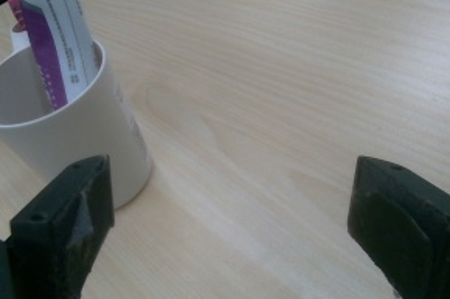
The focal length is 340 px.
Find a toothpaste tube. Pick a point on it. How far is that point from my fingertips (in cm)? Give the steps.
Where the fingertips would meet: at (226, 171), depth ≈ 11.2 cm
Toothpaste tube: at (56, 30), depth ≈ 18.6 cm
Forward = object depth - fingertip depth = 18.6 - 11.2 = 7.4 cm
Right of the fingertips ≈ -8.8 cm
Down from the fingertips ≈ -7.4 cm
Total distance = sqrt(forward^2 + right^2 + down^2) = sqrt(7.4^2 + (-8.8)^2 + (-7.4)^2) = 13.7 cm
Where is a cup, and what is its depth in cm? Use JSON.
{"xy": [73, 132], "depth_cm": 17.3}
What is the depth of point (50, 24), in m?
0.185
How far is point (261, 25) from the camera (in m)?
0.343
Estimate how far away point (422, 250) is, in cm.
7.1
